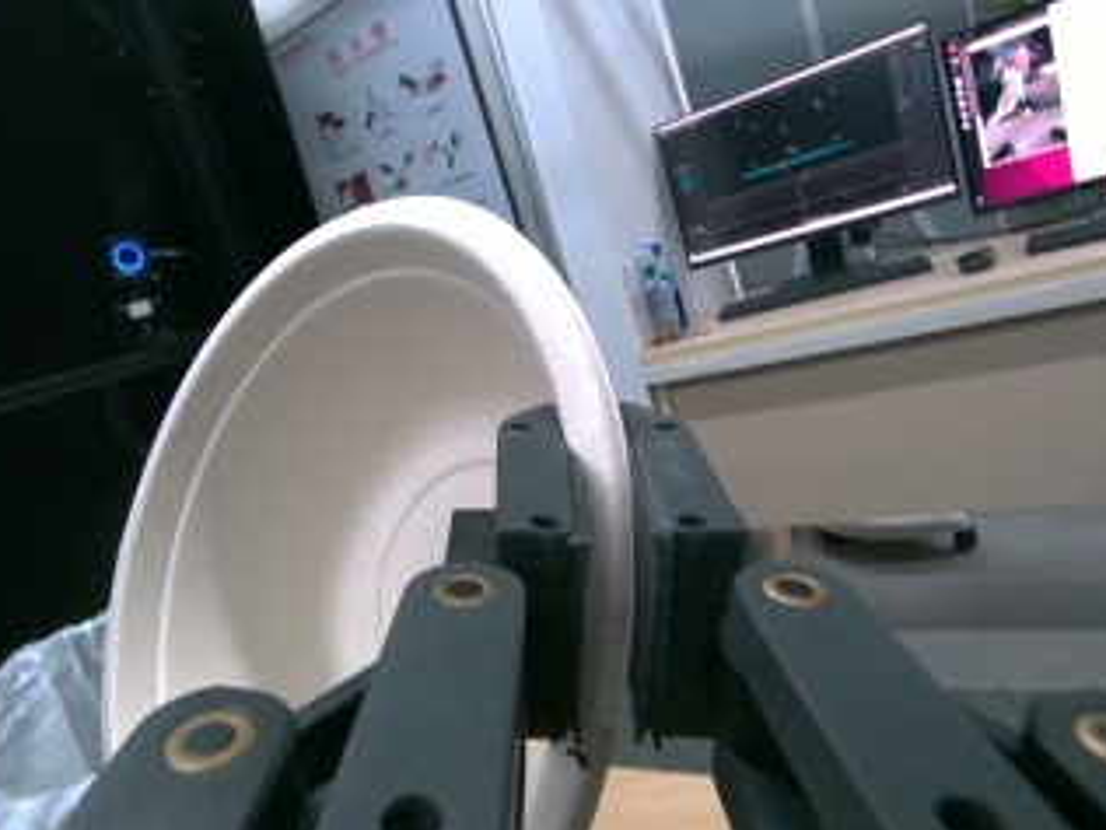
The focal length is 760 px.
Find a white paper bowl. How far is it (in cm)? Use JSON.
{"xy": [281, 492], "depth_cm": 20.3}
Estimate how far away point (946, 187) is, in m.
1.561
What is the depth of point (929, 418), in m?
1.355
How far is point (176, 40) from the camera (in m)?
1.552
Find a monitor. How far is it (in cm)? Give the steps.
Pixel: (810, 155)
Endpoints: (781, 77), (841, 230)
Span in the image = sqrt((841 - 781)^2 + (230 - 77)^2) = 164 px
Real span ≈ 35.9 cm
Distance from the camera = focal length * real span / span in the image = 760 * 35.9 / 164 = 166.4 cm
